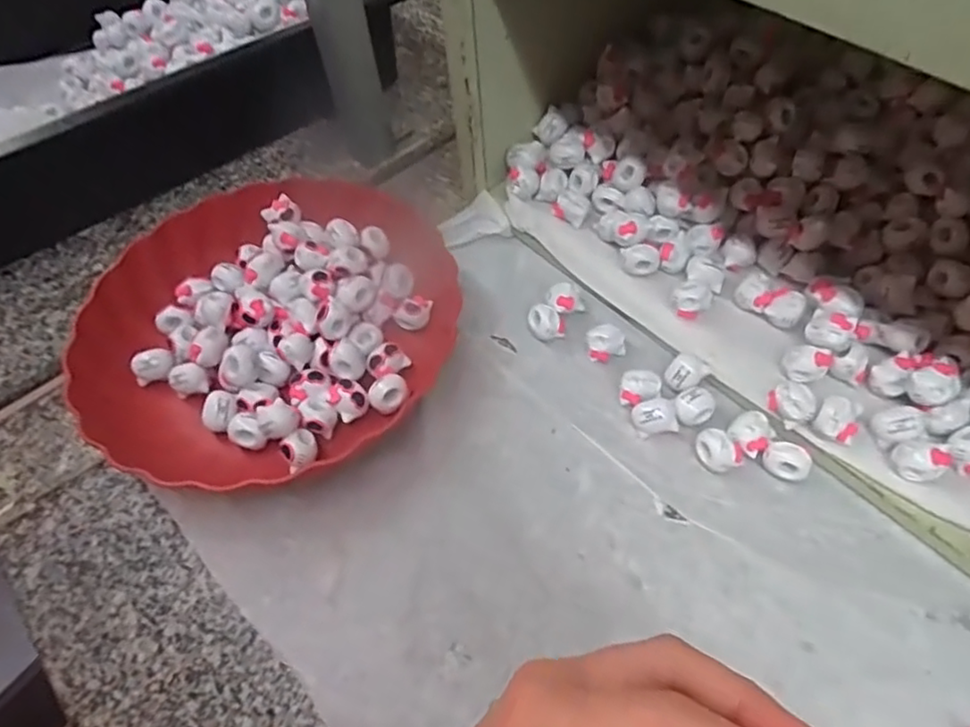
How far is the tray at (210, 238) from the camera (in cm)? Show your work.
Edges: (71, 330), (458, 328)
Actual size ≈ 26.8 cm
Apparent size = √((458 − 71)² + (330 − 328)²) = 387 px
Focal length ≈ 630 px
Depth = focal length × actual size ÷ apparent size = 630 × 26.8 ÷ 387 = 43.6 cm
